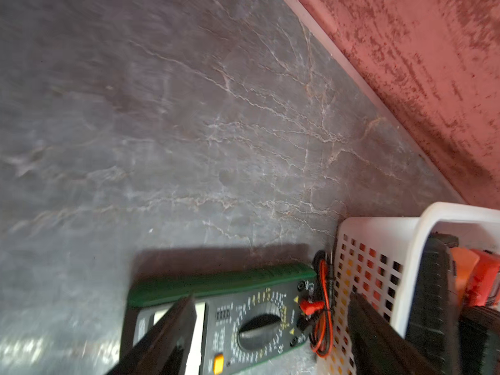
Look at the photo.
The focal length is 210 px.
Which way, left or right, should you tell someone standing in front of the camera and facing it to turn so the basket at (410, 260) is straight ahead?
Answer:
left
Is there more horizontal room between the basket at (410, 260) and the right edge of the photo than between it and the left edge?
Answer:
no
